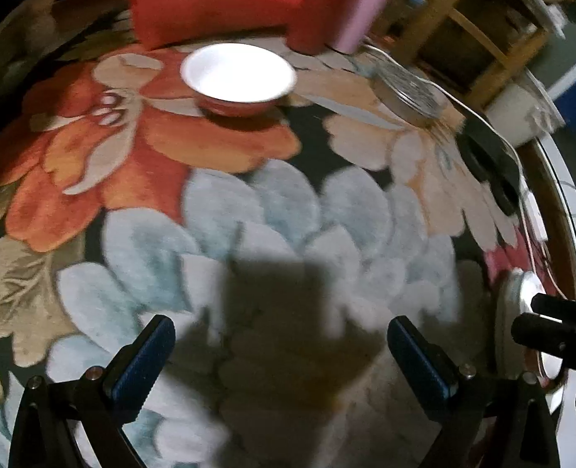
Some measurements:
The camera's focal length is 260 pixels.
How far does the camera sit from the point at x=423, y=120?

34.1 cm.

Please compute the straight-line distance between the point at x=170, y=256 and the point at x=350, y=312.

15.4 cm.

Give the depth of the point at x=350, y=312 relative to the camera.

20.7 cm.

Estimate the depth separation of the point at x=363, y=229 relative to the point at x=270, y=245.

3.4 cm.

Distance between the point at x=270, y=245 and the point at x=327, y=104 please

20.9 cm.

